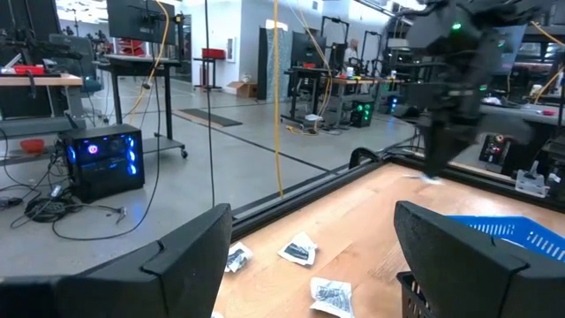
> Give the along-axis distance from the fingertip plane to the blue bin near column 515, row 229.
I'd say 0.252 metres.
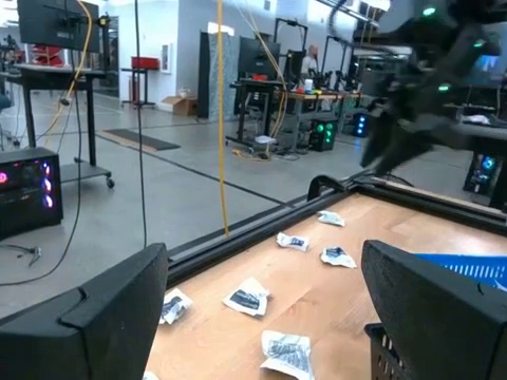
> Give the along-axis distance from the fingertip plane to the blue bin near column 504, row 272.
I'd say 0.254 metres.
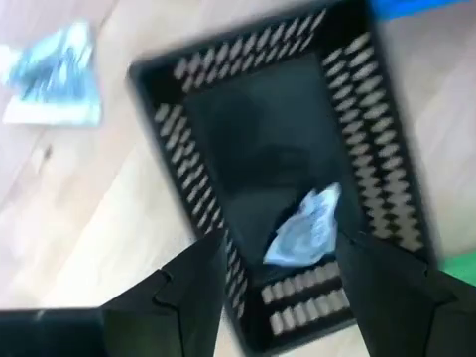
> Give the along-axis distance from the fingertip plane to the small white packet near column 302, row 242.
I'd say 0.074 metres.
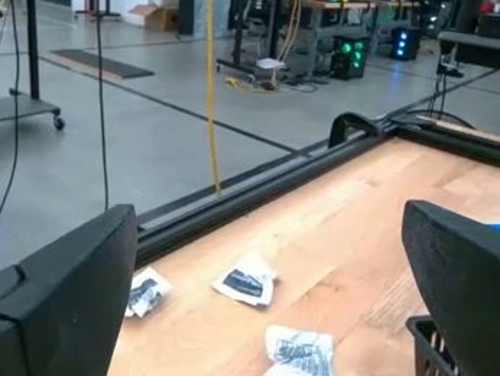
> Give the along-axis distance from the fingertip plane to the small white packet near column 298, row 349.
I'd say 0.147 metres.
